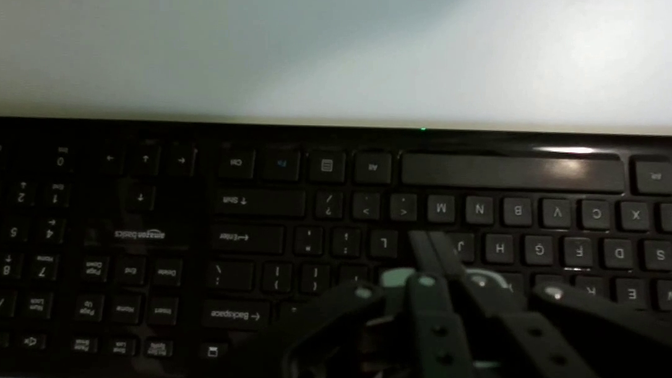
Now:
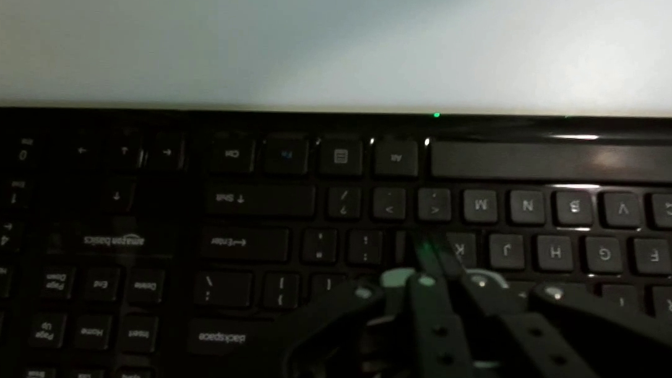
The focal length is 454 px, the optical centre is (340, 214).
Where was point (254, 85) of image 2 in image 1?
[253, 99]
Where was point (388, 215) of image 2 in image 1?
[365, 216]
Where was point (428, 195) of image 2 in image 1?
[398, 199]
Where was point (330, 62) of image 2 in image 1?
[319, 79]
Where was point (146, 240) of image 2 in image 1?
[166, 234]
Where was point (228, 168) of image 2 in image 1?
[232, 174]
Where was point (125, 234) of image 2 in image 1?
[148, 229]
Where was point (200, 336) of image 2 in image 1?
[212, 313]
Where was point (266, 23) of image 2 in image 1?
[264, 43]
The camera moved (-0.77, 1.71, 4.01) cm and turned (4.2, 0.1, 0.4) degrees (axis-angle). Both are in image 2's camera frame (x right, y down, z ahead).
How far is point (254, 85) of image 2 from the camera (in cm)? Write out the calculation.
Same point in image 1: (253, 99)
Lens distortion: small
Without the rotation = (253, 99) rotated by (-4.2, -0.1, -0.4) degrees = (253, 134)
Shift in y = 134 − 85 = 49 px
Pixels from centre = 134 − 214 = -80 px
Depth = (focal length × move down − pixels from centre × move ahead) ÷ shift = (454 × 1.71 − (-80) × 4.01) ÷ 49 = (776.34 − (-320.8)) ÷ 49 = 1097.14 ÷ 49 = 22.4 cm
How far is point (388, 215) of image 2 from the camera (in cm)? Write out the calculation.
Same point in image 1: (365, 216)
Lens distortion: small
Without the rotation = (365, 216) rotated by (-4.2, -0.1, -0.4) degrees = (364, 249)
Shift in y = 249 − 215 = 34 px
Pixels from centre = 249 − 214 = 35 px
Depth = (focal length × move down − pixels from centre × move ahead) ÷ shift = (454 × 1.71 − 35 × 4.01) ÷ 34 = (776.34 − 140.35) ÷ 34 = 635.99 ÷ 34 = 18.7 cm
